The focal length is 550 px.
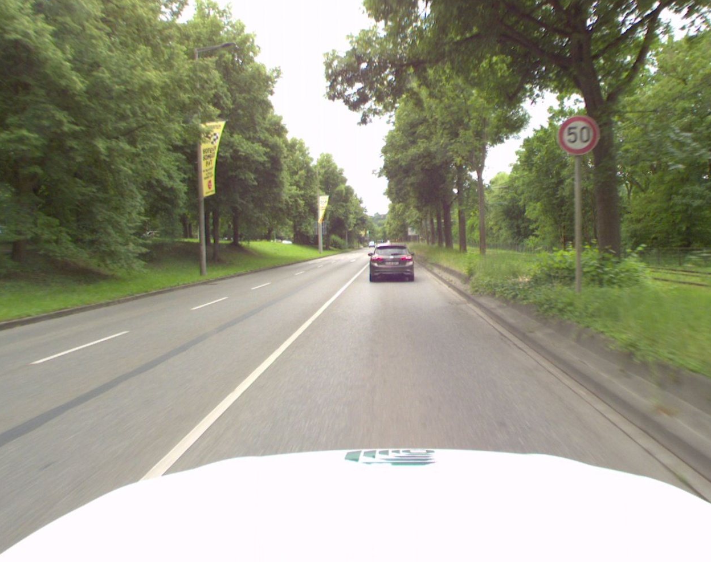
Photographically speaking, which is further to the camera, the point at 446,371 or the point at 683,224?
the point at 683,224

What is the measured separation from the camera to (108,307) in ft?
51.1

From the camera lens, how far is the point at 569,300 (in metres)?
8.10

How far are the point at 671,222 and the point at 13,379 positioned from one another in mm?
39829

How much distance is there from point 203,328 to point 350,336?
2.87m

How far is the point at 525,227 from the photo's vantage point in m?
76.9

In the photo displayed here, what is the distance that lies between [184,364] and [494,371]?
12.6 ft

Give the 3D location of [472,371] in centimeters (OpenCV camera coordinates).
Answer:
(137, 102, 644)

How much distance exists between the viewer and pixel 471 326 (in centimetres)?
979

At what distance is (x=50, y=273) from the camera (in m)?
20.4

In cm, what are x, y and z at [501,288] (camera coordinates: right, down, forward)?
(320, 15, 1201)

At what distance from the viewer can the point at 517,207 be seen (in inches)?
3038

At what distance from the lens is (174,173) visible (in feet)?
97.8

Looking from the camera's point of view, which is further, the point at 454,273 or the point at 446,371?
the point at 454,273

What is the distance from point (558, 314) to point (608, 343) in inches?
74.8

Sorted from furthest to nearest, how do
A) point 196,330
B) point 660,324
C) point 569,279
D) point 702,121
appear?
1. point 702,121
2. point 569,279
3. point 196,330
4. point 660,324

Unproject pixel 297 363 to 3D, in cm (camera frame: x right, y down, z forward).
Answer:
(-72, 101, 709)

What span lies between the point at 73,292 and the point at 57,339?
8.72 metres

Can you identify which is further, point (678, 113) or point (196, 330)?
point (678, 113)

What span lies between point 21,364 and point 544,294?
7645 millimetres

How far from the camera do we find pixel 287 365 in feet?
23.0

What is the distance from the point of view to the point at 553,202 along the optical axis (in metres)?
54.7

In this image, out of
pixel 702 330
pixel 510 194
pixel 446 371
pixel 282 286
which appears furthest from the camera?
pixel 510 194
